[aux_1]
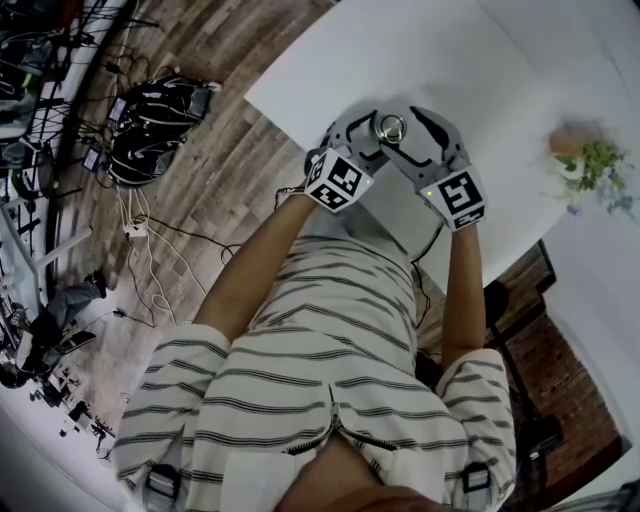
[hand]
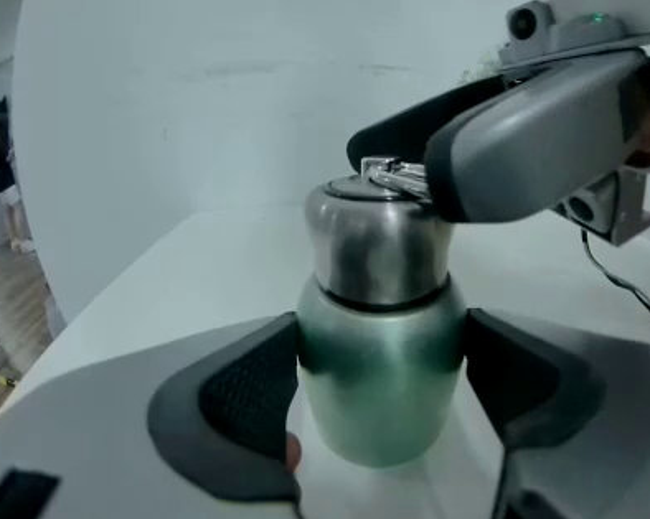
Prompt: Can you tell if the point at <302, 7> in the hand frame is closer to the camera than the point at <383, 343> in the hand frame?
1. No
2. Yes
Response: 1

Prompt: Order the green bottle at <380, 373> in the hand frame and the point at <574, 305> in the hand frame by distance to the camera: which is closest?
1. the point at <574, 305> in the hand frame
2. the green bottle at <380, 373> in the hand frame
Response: 2

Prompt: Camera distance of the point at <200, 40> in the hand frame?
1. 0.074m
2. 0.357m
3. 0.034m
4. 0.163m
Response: 2

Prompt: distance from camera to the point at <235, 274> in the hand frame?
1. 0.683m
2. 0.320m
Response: 2

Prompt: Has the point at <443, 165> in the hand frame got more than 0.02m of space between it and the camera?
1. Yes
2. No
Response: 1

